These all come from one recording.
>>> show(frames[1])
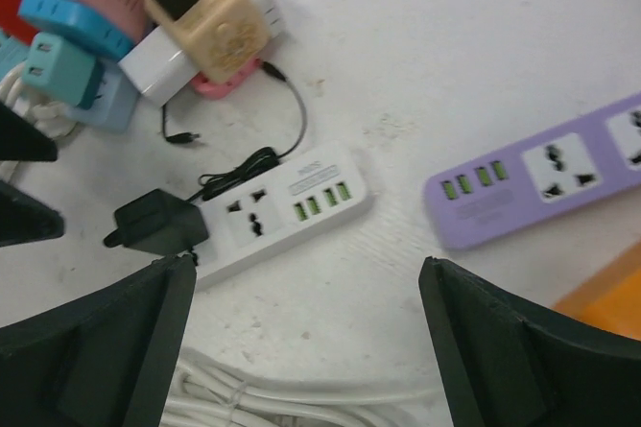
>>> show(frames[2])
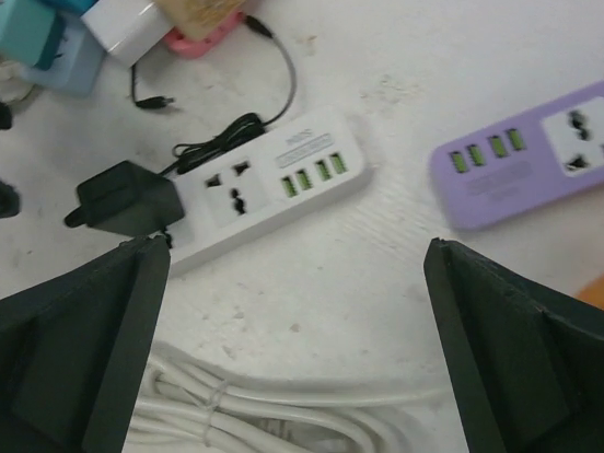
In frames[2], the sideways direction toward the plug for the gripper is left.
